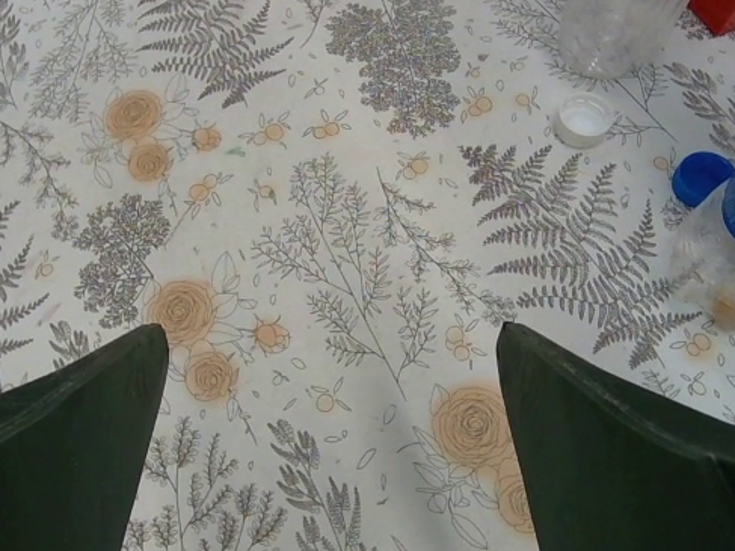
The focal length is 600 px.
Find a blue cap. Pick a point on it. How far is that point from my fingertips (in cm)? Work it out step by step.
Where the fingertips would meet: pixel (331, 338), depth ≈ 14.9 cm
Blue cap: pixel (704, 171), depth ≈ 32.6 cm
Forward = object depth - fingertip depth = 32.6 - 14.9 = 17.7 cm
Right of the fingertips ≈ 20.5 cm
Down from the fingertips ≈ -6.9 cm
Distance = √(forward² + right² + down²) = √(17.7² + 20.5² + (-6.9)²) = 27.9 cm
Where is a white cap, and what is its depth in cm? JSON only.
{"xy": [586, 118], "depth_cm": 35.2}
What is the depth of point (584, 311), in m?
0.313
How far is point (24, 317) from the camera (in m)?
0.344
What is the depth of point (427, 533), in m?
0.280
